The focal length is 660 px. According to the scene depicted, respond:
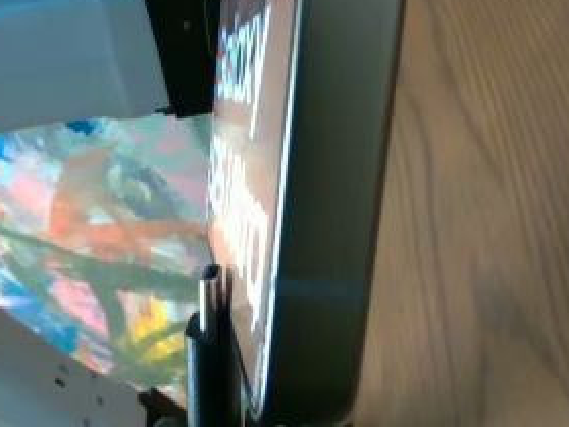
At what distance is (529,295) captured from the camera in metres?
0.35

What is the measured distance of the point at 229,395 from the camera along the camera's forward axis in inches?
3.52

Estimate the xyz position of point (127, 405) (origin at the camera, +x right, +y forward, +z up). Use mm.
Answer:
(-97, 399, -118)

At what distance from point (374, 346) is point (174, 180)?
1.933 feet

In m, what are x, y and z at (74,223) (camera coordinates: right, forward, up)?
(-0.352, 1.074, -0.017)

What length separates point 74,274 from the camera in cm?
116.0

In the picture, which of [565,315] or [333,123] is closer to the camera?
[333,123]

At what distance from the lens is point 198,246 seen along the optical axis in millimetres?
1104

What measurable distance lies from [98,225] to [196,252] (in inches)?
6.70

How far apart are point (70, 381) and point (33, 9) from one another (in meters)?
0.22

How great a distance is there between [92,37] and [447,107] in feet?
0.99

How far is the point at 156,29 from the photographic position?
0.26m

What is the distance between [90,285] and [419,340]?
2.832 feet

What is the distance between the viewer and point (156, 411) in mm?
412

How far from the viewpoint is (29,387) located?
0.36 metres

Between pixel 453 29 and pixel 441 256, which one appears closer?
pixel 441 256

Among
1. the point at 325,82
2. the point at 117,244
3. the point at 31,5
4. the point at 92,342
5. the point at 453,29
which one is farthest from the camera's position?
the point at 92,342

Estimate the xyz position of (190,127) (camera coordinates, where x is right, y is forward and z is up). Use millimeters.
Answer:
(-135, 938, 122)

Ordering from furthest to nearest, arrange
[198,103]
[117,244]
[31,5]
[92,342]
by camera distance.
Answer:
[92,342] → [117,244] → [198,103] → [31,5]

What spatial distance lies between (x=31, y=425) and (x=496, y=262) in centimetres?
27.7

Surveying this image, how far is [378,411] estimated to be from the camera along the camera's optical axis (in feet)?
1.48

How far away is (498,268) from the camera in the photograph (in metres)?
0.38

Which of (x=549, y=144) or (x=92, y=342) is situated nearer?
(x=549, y=144)
